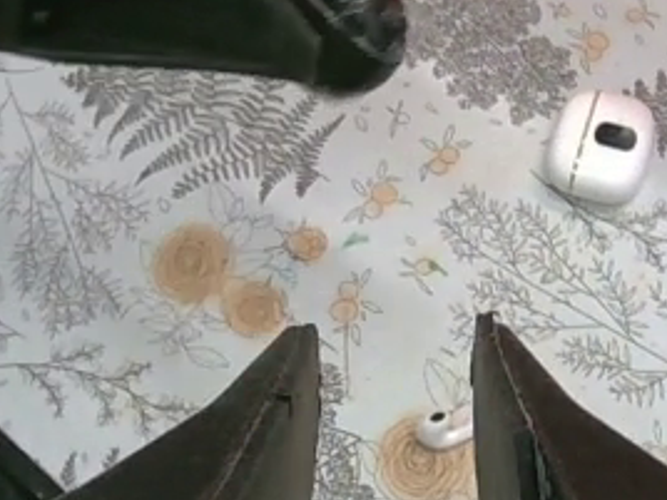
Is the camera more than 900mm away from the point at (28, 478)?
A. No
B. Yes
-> A. No
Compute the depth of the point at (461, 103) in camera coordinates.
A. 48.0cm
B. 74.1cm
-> A. 48.0cm
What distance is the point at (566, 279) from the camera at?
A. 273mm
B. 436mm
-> B. 436mm
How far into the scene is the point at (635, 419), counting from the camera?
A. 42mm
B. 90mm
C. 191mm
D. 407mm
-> D. 407mm
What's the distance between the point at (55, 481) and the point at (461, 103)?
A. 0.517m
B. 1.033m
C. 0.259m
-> C. 0.259m
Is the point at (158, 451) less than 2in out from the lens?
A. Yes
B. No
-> B. No
